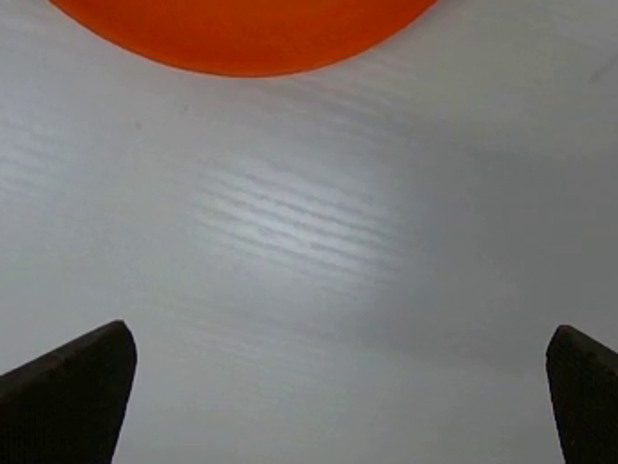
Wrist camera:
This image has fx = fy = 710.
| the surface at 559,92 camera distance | 231 mm |
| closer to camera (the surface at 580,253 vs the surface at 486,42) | the surface at 486,42 |
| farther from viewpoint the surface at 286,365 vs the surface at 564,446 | the surface at 286,365 |
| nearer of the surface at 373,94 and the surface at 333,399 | the surface at 373,94 |
